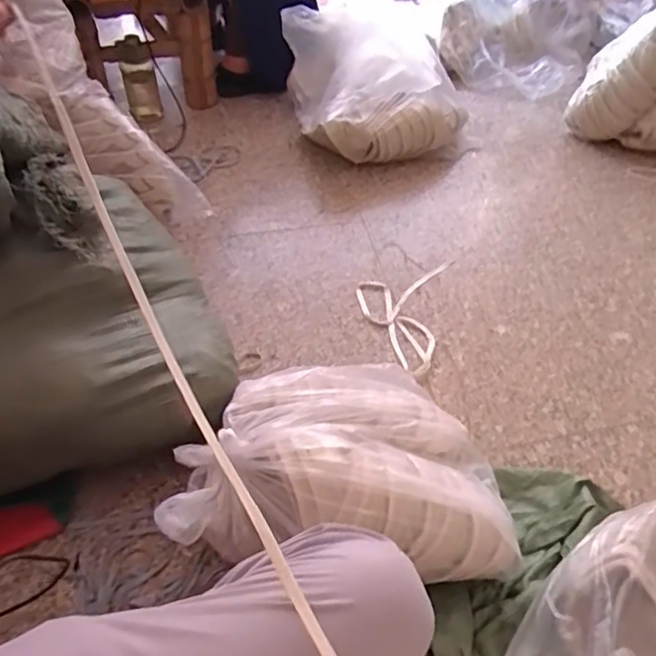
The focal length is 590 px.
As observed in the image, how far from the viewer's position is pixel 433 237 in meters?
1.311

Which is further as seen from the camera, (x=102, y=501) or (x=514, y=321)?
(x=514, y=321)

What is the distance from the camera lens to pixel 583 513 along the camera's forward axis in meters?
0.835

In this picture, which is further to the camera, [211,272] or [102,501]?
[211,272]

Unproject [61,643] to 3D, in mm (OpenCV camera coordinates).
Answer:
(-168, 199, 373)

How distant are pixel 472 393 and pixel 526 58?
1423 millimetres

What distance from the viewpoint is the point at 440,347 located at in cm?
110.7

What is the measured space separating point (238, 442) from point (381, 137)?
92.3cm

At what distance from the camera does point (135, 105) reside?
4.832 feet

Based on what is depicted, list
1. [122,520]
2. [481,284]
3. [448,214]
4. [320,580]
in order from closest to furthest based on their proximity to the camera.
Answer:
1. [320,580]
2. [122,520]
3. [481,284]
4. [448,214]

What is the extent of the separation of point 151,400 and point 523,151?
1265 millimetres

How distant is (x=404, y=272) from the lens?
122.9 cm

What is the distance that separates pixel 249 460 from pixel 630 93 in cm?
135.0

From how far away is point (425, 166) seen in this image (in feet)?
4.909

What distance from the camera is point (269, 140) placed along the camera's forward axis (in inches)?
60.26

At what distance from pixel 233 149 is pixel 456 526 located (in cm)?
111.4

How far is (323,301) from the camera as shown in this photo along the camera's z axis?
116.8cm

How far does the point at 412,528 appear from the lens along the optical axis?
696mm

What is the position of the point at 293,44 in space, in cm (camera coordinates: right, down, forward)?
(-8.7, -71.5, 148.3)

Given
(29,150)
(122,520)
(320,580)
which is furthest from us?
(122,520)

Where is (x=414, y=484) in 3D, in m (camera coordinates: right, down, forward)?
(0.104, 0.189, 0.710)

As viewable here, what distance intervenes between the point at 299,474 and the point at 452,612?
10.76 inches

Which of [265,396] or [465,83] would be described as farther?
[465,83]
